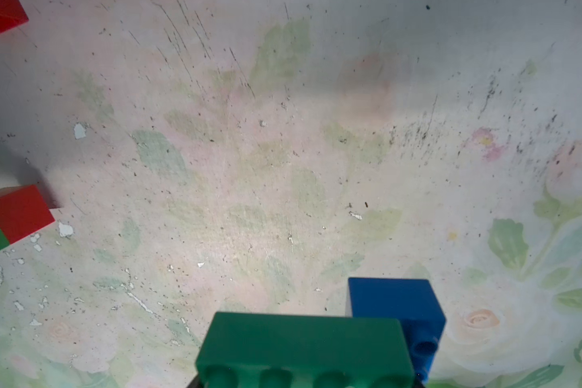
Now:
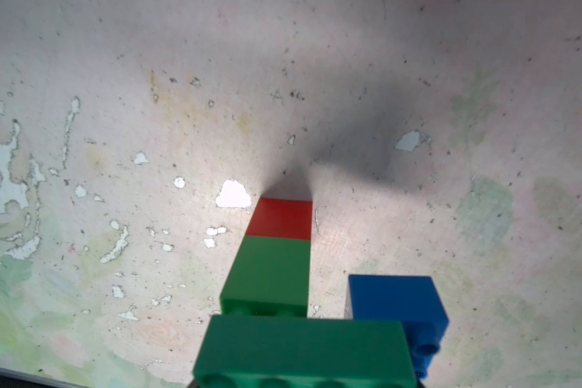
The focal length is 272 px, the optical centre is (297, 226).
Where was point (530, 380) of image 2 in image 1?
[331, 278]
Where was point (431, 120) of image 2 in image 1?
[79, 113]
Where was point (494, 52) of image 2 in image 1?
[74, 61]
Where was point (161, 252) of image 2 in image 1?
[20, 265]
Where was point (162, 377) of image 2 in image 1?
[86, 370]
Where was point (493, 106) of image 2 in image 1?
[100, 88]
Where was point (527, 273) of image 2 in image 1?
[226, 183]
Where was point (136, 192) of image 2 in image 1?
out of view
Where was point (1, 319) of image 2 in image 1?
out of view
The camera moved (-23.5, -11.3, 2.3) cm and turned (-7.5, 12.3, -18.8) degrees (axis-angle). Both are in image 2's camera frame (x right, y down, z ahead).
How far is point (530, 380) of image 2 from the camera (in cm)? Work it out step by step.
Same point in image 1: (331, 278)
Lens distortion: small, but non-square pixels can throw off triangulation
Estimated depth ~ 23.5 cm
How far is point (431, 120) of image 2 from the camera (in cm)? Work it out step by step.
Same point in image 1: (79, 113)
Lens distortion: small, but non-square pixels can throw off triangulation
Estimated depth ~ 13.5 cm
